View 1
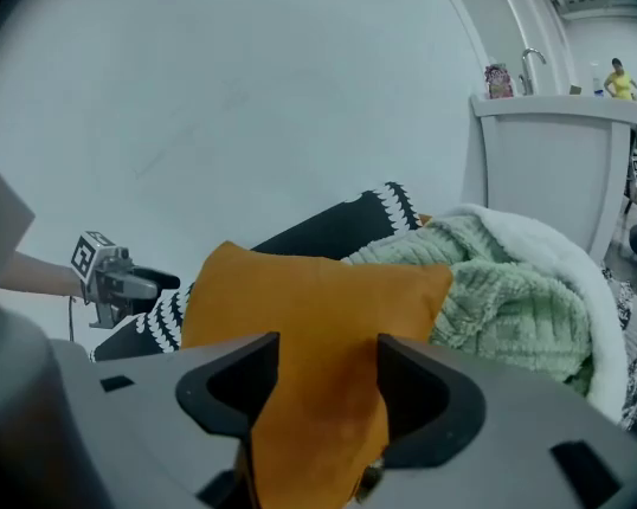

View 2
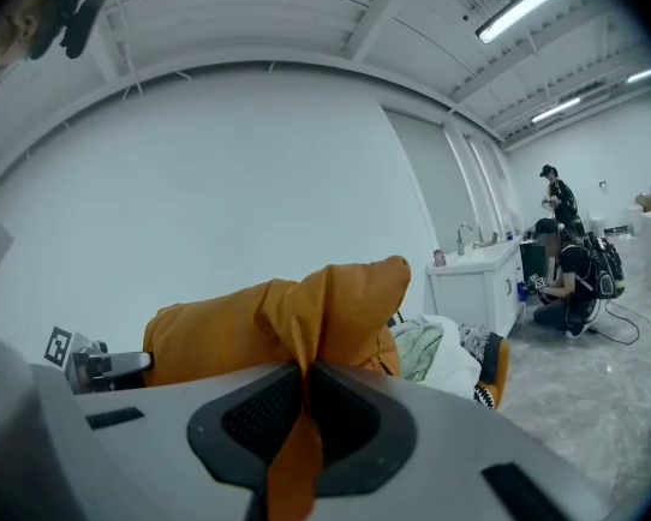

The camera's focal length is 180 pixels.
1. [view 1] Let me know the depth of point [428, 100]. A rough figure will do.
Around 34 cm
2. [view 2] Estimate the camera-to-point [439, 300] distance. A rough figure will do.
Around 128 cm
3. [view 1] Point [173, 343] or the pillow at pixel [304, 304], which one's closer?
The pillow at pixel [304, 304]
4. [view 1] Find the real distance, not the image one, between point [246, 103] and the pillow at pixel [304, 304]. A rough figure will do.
Around 40 cm
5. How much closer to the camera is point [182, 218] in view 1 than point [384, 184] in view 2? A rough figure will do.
93 cm
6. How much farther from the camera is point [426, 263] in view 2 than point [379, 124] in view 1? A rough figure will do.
99 cm
